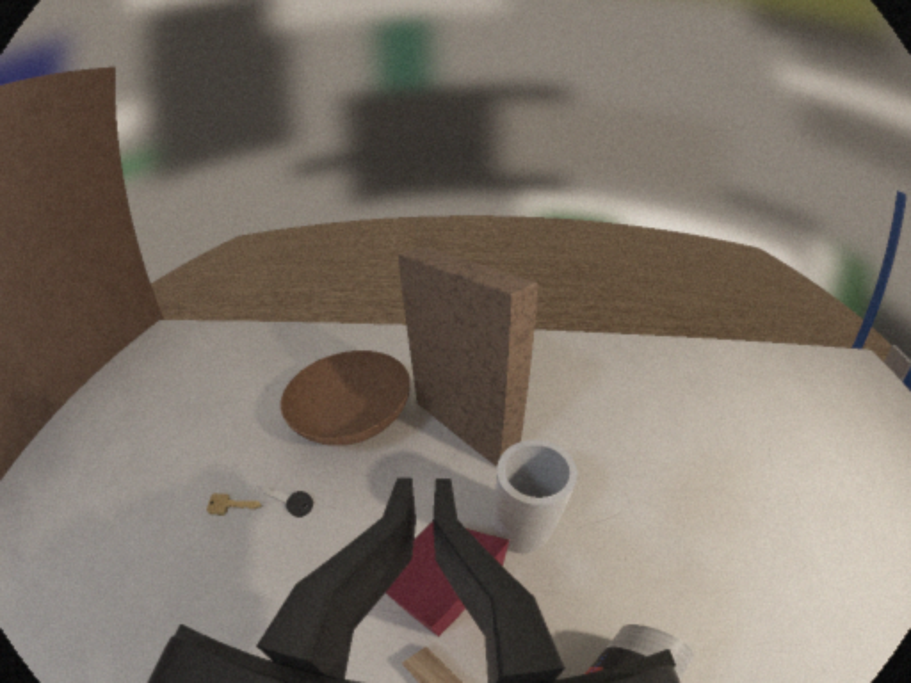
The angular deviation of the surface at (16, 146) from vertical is 0°.
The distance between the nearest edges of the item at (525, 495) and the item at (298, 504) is 0.13 m.
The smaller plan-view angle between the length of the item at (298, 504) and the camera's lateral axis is 22°.
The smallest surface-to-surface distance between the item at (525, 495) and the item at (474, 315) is 0.03 m.
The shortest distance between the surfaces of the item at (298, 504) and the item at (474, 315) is 0.13 m.
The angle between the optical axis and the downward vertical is 58°.
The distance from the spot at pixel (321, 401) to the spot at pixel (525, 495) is 0.21 m.
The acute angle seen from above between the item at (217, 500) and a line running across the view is 10°.
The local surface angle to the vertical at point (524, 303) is 0°.
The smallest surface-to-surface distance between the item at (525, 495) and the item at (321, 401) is 0.10 m.
